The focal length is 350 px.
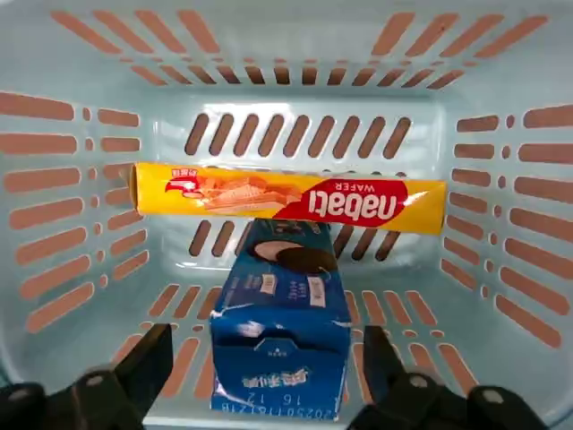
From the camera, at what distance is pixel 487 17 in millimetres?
149

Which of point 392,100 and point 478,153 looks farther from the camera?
point 392,100

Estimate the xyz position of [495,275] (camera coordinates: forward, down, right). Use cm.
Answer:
(22.9, 3.7, 13.8)

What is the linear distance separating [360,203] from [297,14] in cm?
10.9

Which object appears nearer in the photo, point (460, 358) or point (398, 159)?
point (460, 358)

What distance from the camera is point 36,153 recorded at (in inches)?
7.29

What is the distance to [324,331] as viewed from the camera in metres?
0.149

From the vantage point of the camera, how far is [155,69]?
0.764ft

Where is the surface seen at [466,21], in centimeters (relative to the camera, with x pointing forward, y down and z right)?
(15.4, -8.9, 8.0)

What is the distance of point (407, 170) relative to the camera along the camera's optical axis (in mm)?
305

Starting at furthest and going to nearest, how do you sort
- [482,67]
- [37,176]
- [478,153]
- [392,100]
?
[392,100] → [478,153] → [482,67] → [37,176]

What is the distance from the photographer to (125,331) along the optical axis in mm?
242

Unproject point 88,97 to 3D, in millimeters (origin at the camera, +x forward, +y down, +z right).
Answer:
(219, -78, -127)

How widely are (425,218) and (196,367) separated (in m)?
0.170

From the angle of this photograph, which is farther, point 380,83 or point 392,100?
point 392,100

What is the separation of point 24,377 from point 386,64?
26.7cm

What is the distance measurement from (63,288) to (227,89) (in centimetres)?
18.9

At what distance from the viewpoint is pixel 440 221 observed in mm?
219

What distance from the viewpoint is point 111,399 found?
0.287 ft

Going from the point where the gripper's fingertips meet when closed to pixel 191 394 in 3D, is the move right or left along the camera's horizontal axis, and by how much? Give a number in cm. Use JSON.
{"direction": "left", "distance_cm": 4.6}

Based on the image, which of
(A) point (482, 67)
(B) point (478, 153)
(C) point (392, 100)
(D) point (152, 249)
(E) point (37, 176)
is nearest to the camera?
(E) point (37, 176)

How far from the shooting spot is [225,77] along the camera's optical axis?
0.254 metres

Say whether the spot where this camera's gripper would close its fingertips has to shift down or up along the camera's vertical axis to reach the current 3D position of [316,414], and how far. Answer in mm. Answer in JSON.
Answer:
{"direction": "down", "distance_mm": 40}

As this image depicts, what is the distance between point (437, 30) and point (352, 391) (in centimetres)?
19.4

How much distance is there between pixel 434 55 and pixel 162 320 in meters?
0.254

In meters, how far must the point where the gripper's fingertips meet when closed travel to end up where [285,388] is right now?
0.026

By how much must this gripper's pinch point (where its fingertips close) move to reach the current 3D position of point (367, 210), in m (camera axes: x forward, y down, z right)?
(0.058, -0.056, 0.057)
